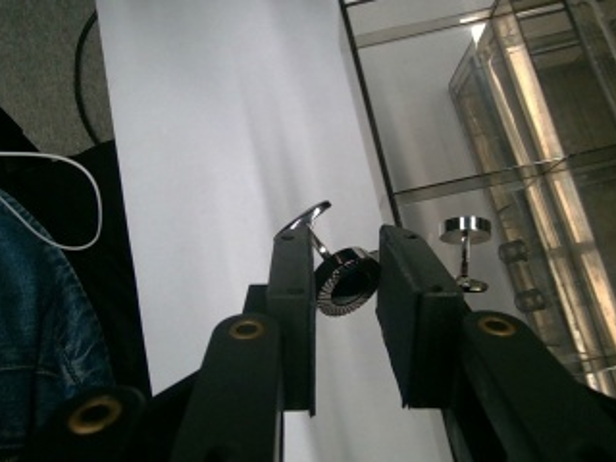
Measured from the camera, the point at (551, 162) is 17.0 centimeters away.
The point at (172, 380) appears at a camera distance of 22.0 centimeters.
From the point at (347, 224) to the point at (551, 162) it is 10.3 centimeters.
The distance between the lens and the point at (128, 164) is 24.5 centimeters.
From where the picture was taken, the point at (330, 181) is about 23.8 centimeters away.
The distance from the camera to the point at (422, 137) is 24.2 centimeters.
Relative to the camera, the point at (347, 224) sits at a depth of 23.3 centimeters.
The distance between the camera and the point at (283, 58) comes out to 25.5 centimeters.
